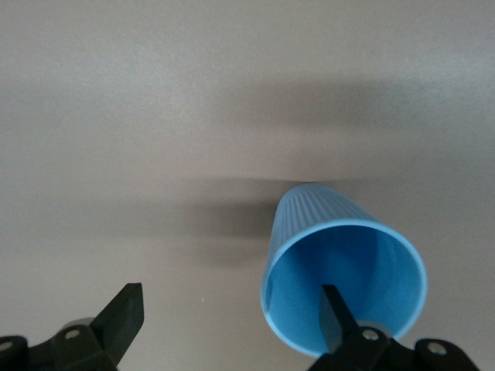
### I need to line up with the cup @ column 326, row 241. How far sideways?
Right 73 mm

### Robot, how far forward along the tool axis is the cup @ column 326, row 241 from your fingertips?
About 83 mm

